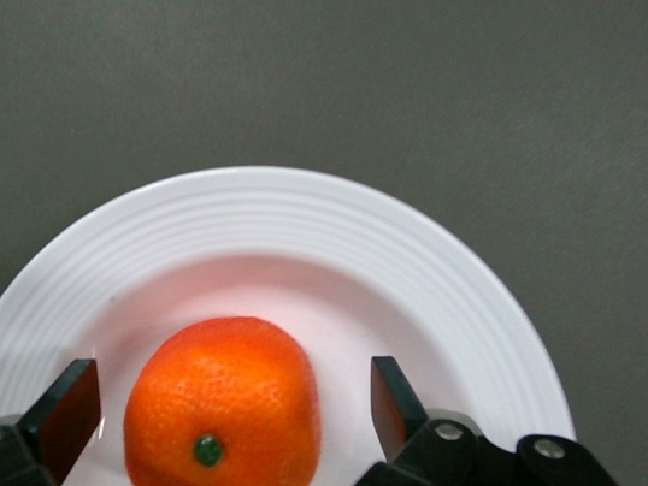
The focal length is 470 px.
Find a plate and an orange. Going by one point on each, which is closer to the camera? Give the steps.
Plate: at (317, 254), depth ≈ 16.8 cm
Orange: at (223, 420), depth ≈ 13.4 cm
Depths: 13.4 < 16.8
Answer: orange
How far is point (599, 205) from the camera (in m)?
0.19
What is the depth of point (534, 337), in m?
0.16
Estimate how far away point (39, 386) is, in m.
0.17
